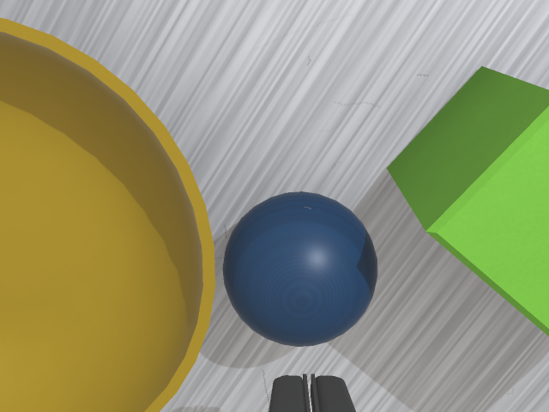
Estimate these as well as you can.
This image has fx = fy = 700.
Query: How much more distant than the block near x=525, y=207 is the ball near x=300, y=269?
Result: ~2.3 centimetres
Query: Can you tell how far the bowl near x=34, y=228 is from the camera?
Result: ~19.6 centimetres
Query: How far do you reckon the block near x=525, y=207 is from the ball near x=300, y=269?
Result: ~5.1 centimetres
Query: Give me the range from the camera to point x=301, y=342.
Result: ~17.2 centimetres
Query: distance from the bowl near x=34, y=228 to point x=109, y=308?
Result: ~3.1 centimetres
